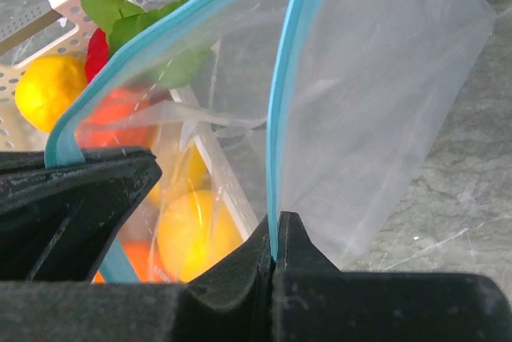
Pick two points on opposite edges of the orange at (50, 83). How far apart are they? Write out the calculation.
Actual size ~ 7.1 cm
Opposite edges: (25, 118), (72, 55)
Size in pixels = sqrt((72 - 25)**2 + (118 - 55)**2) = 79 px
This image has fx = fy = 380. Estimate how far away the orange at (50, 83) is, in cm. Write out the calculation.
Distance = focal length * actual size / size in pixels = 380 * 7.1 / 79 = 34.2 cm
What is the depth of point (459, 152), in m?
0.35
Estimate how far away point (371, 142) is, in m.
0.36
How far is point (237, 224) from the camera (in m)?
0.30
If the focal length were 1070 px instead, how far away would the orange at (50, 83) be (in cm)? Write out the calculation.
Distance = focal length * actual size / size in pixels = 1070 * 7.1 / 79 = 96.2 cm
